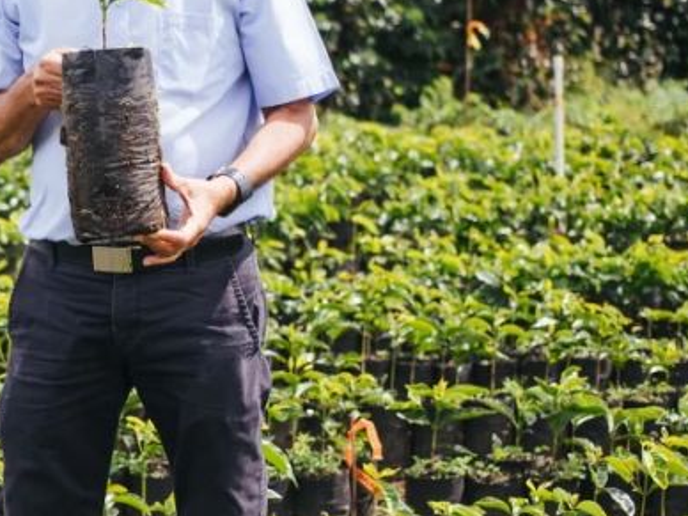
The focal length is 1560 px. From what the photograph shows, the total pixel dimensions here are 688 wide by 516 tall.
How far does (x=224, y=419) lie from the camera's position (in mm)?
2908

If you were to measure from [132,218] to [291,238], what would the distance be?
4.63 m

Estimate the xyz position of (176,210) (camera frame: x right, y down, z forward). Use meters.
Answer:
(-0.31, -0.09, 2.90)

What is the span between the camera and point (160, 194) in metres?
2.74

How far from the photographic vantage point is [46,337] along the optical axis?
9.53ft

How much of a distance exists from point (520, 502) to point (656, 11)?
12954 millimetres

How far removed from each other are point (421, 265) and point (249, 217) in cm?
365

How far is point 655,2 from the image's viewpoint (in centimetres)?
1622

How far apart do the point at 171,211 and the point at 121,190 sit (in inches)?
8.7

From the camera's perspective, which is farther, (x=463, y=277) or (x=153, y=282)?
(x=463, y=277)

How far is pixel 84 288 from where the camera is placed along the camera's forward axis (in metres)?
2.88

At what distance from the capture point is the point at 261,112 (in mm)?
3065

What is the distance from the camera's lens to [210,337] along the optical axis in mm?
2883

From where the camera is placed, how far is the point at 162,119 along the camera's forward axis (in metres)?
2.90

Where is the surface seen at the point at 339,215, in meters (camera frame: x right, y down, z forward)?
(-0.03, -0.21, 7.80)

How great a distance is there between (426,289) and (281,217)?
5.17ft

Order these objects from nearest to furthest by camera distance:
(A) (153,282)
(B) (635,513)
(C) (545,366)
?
(A) (153,282) < (B) (635,513) < (C) (545,366)

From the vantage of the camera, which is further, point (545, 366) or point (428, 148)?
point (428, 148)

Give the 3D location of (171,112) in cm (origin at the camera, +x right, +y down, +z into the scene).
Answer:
(-32, -27, 292)

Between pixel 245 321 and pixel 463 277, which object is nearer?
pixel 245 321

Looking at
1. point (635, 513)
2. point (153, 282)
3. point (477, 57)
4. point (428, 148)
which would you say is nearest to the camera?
point (153, 282)

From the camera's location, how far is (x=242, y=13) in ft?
9.70

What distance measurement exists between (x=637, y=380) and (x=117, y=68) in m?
3.66
